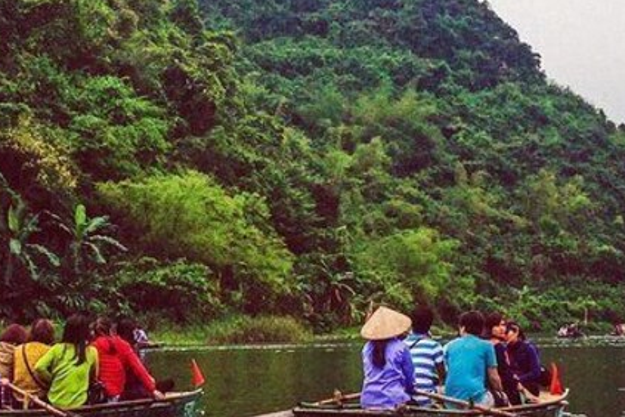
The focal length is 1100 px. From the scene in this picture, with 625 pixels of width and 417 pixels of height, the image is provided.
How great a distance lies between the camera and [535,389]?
16137mm

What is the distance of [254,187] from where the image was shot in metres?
65.2

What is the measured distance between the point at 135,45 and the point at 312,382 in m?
45.0

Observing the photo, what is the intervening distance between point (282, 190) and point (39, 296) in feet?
76.7

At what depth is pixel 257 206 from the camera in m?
61.5

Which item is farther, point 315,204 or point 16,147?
point 315,204

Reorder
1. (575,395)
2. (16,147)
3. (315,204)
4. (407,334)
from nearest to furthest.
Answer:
(407,334), (575,395), (16,147), (315,204)

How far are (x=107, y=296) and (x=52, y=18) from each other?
18.1 metres

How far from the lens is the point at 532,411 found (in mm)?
14594

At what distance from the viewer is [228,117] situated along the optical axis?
7108 centimetres

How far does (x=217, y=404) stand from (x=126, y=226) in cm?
3588

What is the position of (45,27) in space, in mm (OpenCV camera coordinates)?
(-14016, -9495, 59582)

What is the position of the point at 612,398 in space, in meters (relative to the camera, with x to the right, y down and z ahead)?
(5.88, 3.73, 21.18)

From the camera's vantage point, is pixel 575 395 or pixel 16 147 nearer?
pixel 575 395

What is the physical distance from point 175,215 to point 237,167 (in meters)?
11.2

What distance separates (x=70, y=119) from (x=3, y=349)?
42.5 meters

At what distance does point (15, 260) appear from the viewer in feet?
150

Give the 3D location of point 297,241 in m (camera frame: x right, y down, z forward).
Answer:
(-0.88, 2.02, 66.89)

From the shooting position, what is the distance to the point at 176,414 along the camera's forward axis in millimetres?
16334

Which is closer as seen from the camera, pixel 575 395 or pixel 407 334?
pixel 407 334

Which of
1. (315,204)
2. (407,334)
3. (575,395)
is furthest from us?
(315,204)

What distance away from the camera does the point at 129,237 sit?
55560 mm

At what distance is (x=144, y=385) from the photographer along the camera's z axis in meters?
16.4
